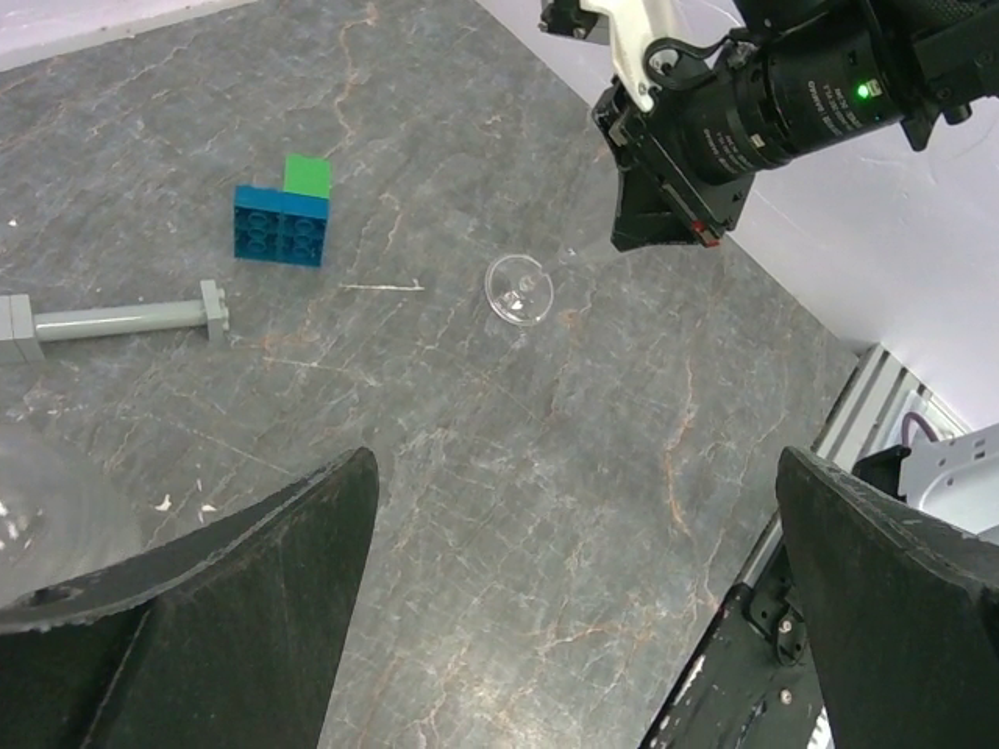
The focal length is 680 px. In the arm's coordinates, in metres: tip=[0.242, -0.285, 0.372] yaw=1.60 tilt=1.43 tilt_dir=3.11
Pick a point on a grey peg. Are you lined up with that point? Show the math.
Grey peg: at (11, 331)
Where the gripper would land, going straight down: (374, 669)
Gap right in the picture ≈ -0.249 m
Gap up in the picture ≈ 0.175 m
Picture right, in the arm's axes = (cos(yaw), sin(yaw)) = (cos(1.60), sin(1.60)) = (-0.029, 1.000)
Picture up, in the arm's axes = (-sin(yaw), cos(yaw)) = (-1.000, -0.029)
Move = gap right × picture right + gap up × picture up = -0.249 × (-0.029, 1.000) + 0.175 × (-1.000, -0.029) = (-0.168, -0.254) m
Target = tip + move = (0.242, -0.285) + (-0.168, -0.254) = (0.074, -0.539) m
Distance to move = √((-0.168)² + (-0.254)²) = 0.305 m
Lined up (within 0.02 m)? 0.305 ≥ 0.02, so no
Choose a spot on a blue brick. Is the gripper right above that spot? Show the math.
Blue brick: at (278, 217)
Where the gripper would land, going straight down: (374, 669)
Gap right in the picture ≈ -0.122 m
Gap up in the picture ≈ 0.293 m
Picture right, in the arm's axes = (cos(yaw), sin(yaw)) = (cos(1.60), sin(1.60)) = (-0.029, 1.000)
Picture up, in the arm's axes = (-sin(yaw), cos(yaw)) = (-1.000, -0.029)
Move = gap right × picture right + gap up × picture up = -0.122 × (-0.029, 1.000) + 0.293 × (-1.000, -0.029) = (-0.289, -0.130) m
Target = tip + move = (0.242, -0.285) + (-0.289, -0.130) = (-0.047, -0.415) m
Distance to move = √((-0.289)² + (-0.130)²) = 0.317 m
Lined up (within 0.02 m)? 0.317 ≥ 0.02, so no
